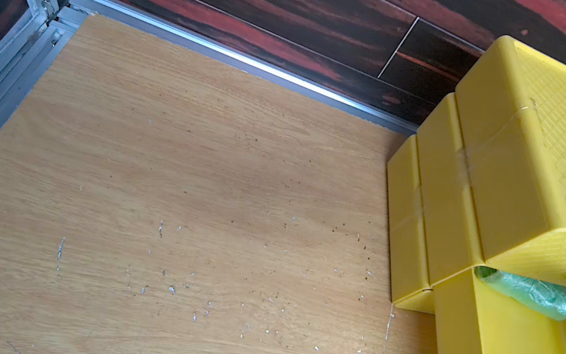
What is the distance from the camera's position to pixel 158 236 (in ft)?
1.18

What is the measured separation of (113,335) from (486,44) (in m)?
0.53

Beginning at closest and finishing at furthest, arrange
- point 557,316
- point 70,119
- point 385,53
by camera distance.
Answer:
point 557,316
point 70,119
point 385,53

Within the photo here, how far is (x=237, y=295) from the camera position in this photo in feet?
1.15

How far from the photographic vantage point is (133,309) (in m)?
0.32

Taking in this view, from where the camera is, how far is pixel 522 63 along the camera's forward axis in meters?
0.30

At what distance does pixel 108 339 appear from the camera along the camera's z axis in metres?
0.30

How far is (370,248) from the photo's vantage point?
16.48 inches

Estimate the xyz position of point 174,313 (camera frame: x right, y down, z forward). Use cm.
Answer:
(-10.2, 12.4, 32.6)

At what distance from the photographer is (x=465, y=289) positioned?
0.887 ft

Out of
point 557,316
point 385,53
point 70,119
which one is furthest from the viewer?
point 385,53

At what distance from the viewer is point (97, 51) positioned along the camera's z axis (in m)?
0.46

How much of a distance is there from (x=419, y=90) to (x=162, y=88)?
14.72 inches

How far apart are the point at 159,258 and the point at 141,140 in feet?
0.45

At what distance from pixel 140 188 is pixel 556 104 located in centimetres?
42.3

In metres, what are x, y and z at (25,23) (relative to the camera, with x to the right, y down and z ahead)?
(-0.307, -0.172, 0.452)

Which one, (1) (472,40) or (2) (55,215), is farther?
(1) (472,40)

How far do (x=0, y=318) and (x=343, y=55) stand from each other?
46.3 cm

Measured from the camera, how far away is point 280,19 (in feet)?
1.52

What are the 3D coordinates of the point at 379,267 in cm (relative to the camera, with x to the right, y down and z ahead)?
(12.5, 10.9, 40.8)

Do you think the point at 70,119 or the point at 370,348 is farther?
the point at 70,119

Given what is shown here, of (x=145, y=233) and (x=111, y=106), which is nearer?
(x=145, y=233)
